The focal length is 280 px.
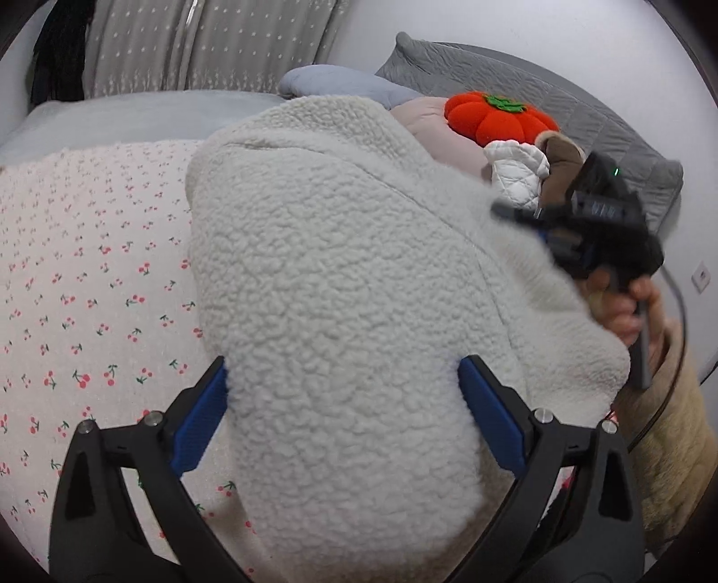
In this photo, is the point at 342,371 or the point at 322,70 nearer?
the point at 342,371

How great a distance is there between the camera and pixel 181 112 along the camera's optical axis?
1.857ft

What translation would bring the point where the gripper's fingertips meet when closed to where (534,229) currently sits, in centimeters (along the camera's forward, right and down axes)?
(6.1, 15.7, -8.1)

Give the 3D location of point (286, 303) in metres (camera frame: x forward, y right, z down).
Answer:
(0.102, -0.024, 0.007)

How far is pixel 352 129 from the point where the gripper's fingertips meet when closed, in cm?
14.1

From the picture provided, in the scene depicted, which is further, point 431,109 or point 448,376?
point 431,109

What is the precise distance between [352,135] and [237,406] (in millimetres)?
167

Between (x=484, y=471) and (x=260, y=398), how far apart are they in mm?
91

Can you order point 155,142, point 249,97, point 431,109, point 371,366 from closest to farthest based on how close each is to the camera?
point 371,366 < point 155,142 < point 431,109 < point 249,97

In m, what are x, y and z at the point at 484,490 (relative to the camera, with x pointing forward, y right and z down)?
(0.075, 0.053, 0.082)

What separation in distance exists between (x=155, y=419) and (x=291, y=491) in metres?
0.052

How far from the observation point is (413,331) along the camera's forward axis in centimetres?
10.8

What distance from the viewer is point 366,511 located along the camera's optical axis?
0.068 metres

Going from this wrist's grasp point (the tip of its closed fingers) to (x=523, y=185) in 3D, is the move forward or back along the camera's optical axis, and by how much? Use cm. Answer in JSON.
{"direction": "forward", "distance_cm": 30.2}

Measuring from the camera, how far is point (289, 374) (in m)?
0.092

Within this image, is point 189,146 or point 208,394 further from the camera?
point 189,146

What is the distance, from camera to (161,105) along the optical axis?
1.959 ft

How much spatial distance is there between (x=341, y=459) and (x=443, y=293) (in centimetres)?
8.4

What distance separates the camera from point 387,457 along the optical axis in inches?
3.12

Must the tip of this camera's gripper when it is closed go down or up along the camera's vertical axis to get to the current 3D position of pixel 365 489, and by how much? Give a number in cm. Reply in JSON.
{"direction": "down", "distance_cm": 3.4}

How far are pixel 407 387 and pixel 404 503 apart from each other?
0.147 ft

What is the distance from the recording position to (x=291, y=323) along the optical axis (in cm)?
9.9

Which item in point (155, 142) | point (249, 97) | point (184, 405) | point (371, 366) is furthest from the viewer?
point (249, 97)

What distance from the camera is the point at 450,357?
110 mm

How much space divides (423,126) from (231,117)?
55.1cm

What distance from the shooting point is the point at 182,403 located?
0.240ft

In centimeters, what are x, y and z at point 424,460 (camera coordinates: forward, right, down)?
(8.0, 2.6, 6.2)
